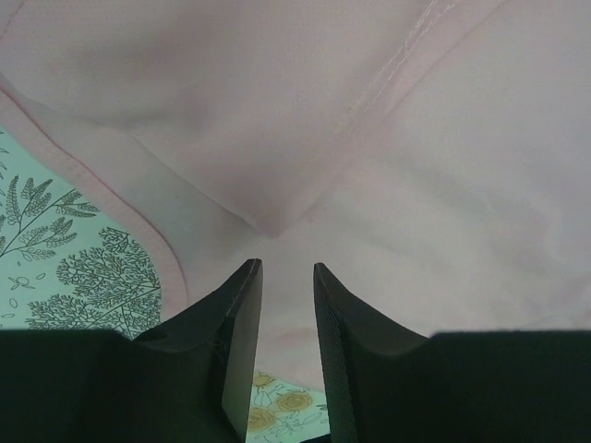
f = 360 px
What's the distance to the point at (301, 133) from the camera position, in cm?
Around 15.3cm
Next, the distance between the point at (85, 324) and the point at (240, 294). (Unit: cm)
Around 15.7cm
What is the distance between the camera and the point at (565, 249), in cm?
Around 20.0cm
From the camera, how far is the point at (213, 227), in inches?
Around 7.0in
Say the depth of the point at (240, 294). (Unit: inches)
Around 4.1in
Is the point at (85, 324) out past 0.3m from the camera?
Nope
